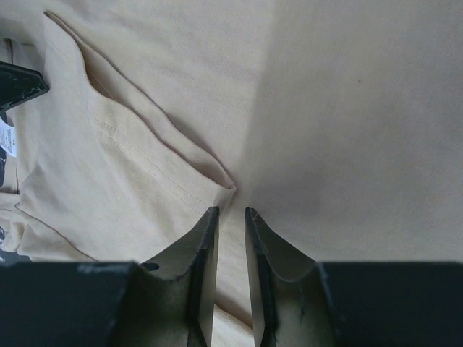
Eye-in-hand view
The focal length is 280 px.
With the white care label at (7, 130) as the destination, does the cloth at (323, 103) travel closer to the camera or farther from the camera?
farther

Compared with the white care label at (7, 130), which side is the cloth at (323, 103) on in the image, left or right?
right

